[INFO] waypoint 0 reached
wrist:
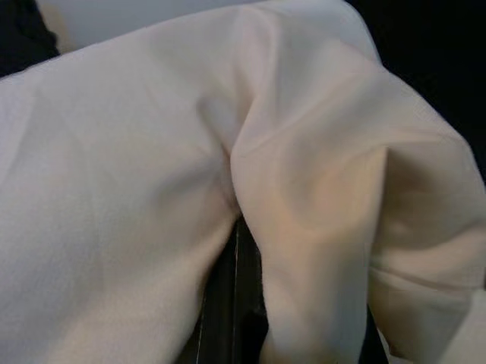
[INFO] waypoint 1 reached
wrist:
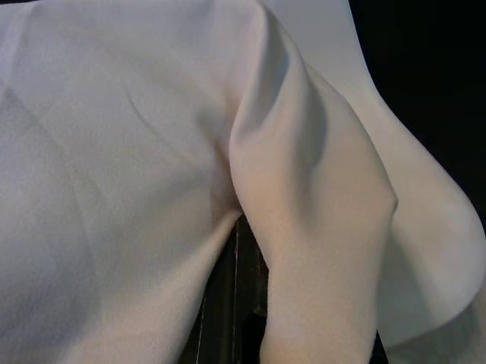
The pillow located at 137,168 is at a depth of 90mm.
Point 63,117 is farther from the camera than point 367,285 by 30mm.
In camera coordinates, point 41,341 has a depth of 69mm.
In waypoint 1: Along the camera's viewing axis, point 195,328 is 68mm out.
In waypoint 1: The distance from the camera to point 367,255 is 71mm.
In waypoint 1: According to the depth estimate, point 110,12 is 132mm from the camera.
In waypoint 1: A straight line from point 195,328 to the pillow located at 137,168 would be 47mm long.
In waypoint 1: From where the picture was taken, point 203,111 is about 110mm away.
